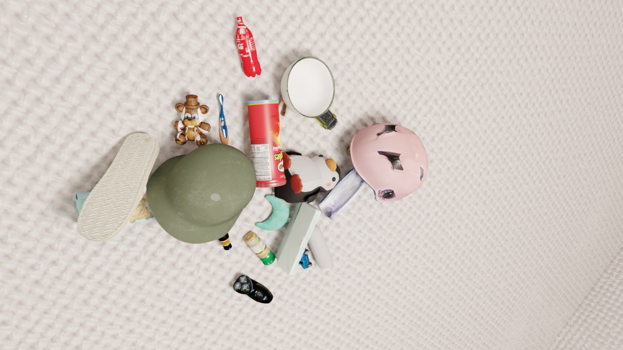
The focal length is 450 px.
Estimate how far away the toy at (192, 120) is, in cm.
104.8
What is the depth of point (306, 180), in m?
1.16
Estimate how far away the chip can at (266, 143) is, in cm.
112.4
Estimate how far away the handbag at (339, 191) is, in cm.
131.0
